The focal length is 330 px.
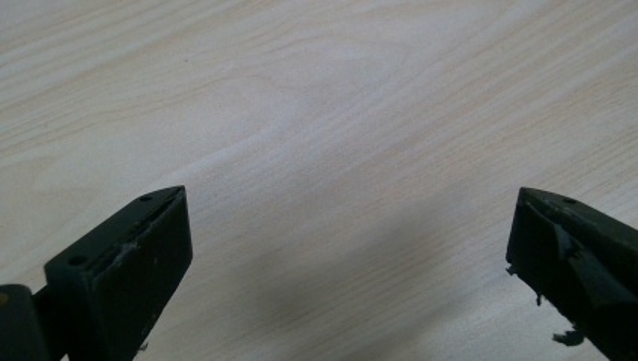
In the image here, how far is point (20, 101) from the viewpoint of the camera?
14.2cm

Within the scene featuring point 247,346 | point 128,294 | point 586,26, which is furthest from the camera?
point 586,26

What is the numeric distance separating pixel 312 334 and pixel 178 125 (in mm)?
99

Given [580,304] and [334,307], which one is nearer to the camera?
[580,304]

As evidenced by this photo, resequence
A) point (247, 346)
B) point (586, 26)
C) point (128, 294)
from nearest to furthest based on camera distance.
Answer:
point (128, 294) → point (247, 346) → point (586, 26)

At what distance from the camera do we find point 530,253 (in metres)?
0.080

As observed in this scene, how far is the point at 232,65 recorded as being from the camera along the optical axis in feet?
0.467

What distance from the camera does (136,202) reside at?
8.1 centimetres

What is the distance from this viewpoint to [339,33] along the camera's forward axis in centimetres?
14.4

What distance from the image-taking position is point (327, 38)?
0.472 ft

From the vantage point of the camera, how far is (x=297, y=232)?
4.97 inches

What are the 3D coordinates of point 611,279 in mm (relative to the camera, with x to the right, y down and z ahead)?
(53, 18, 59)

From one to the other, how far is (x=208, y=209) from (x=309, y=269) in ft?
0.151

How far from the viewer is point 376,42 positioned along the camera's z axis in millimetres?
142

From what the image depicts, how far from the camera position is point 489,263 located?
0.121m

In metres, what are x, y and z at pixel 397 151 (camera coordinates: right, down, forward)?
(0.032, -0.012, 0.132)

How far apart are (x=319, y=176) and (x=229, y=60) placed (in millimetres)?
66

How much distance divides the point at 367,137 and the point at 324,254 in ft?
0.164

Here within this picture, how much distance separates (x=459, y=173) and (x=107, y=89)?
15.3cm

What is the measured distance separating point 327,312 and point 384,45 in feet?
0.369

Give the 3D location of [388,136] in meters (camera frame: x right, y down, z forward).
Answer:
(0.028, -0.018, 0.133)

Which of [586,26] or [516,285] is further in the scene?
[586,26]

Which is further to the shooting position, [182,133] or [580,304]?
[182,133]
